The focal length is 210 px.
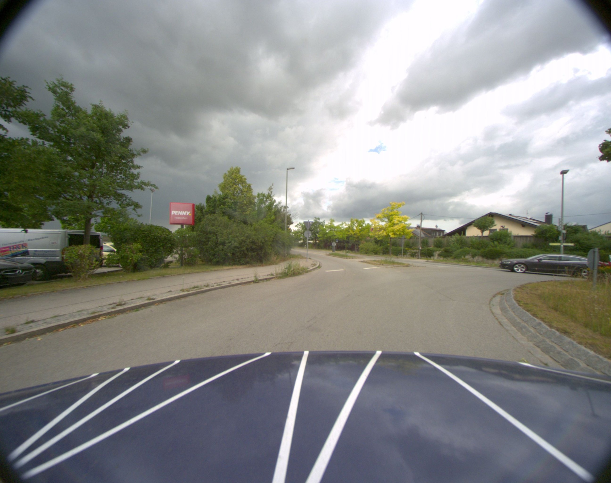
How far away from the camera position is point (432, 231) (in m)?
56.2

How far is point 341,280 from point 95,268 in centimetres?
947

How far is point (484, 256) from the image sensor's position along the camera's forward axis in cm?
2288

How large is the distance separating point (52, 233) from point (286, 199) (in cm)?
1405

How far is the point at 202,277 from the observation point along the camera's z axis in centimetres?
951

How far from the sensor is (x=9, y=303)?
5065 mm

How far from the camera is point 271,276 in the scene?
975 cm

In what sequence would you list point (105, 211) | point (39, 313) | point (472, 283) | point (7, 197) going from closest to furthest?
point (39, 313)
point (7, 197)
point (105, 211)
point (472, 283)

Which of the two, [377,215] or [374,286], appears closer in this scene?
[374,286]

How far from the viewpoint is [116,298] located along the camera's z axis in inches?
230

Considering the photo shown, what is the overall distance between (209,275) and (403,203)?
25.7 metres

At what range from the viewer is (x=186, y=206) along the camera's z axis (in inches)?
597

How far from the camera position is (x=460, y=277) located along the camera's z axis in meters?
12.2

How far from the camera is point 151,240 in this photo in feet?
33.2

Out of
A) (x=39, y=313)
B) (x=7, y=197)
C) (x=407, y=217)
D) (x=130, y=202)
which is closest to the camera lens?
(x=39, y=313)

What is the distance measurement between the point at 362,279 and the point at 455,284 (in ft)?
13.6

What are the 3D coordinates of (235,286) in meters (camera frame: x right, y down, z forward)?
(-2.64, 1.57, 7.91)

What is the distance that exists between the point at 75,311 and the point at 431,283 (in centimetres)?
1226

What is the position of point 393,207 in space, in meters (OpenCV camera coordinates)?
(11.50, -4.88, 28.60)

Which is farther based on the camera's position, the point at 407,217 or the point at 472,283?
the point at 407,217

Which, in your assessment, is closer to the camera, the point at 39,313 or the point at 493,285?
the point at 39,313

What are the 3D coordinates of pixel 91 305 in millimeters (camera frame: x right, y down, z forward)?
(-5288, 1504, 5279)

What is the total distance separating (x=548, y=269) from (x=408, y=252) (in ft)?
65.5
